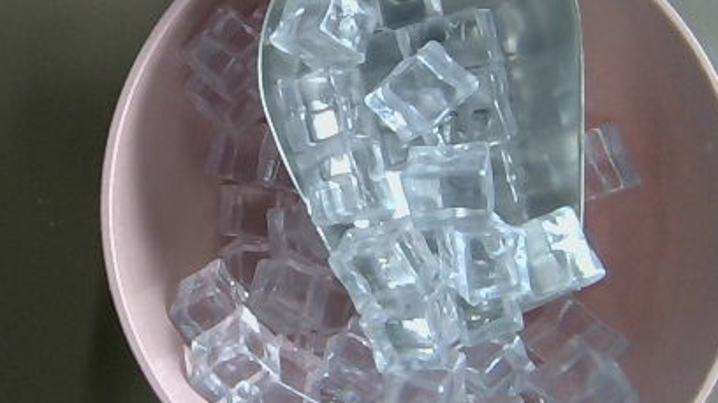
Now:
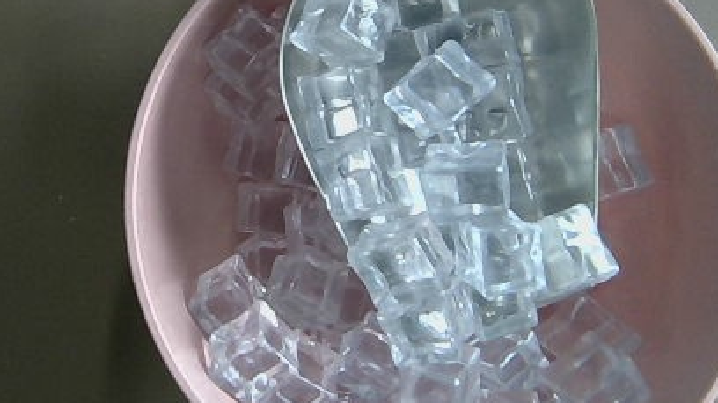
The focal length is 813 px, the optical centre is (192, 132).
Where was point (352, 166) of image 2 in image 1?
[334, 169]
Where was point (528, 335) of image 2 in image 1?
[514, 339]
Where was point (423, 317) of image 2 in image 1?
[406, 323]
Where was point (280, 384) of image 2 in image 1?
[263, 391]
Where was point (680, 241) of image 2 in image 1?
[667, 243]
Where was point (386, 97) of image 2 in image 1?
[367, 99]
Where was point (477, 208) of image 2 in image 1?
[461, 212]
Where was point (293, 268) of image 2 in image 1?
[275, 272]
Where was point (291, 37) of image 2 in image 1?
[271, 38]
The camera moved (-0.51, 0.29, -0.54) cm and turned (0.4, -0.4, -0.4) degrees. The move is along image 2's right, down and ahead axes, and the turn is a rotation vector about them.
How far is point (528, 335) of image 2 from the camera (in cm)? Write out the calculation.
Match in image 1: (514, 339)
Lens distortion: small
Corrected for the turn = (514, 339) rotated by (-0.4, 0.4, 0.4) degrees = (520, 348)
Parallax in y = 348 - 335 = 13 px
Pixels from centre = 348 - 132 = 216 px
Depth = (focal length * move down - pixels from centre * move ahead) / parallax = (813 * 0.29 - 216 * (-0.54)) / 13 = (235.77 - (-116.64)) / 13 = 352.41 / 13 = 27.1 cm
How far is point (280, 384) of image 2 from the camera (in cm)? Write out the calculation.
Match in image 1: (263, 391)
Lens distortion: small
Corrected for the turn = (263, 391) rotated by (-0.4, 0.4, 0.4) degrees = (267, 398)
Parallax in y = 398 - 384 = 14 px
Pixels from centre = 398 - 132 = 266 px
Depth = (focal length * move down - pixels from centre * move ahead) / parallax = (813 * 0.29 - 266 * (-0.54)) / 14 = (235.77 - (-143.64)) / 14 = 379.41 / 14 = 27.1 cm
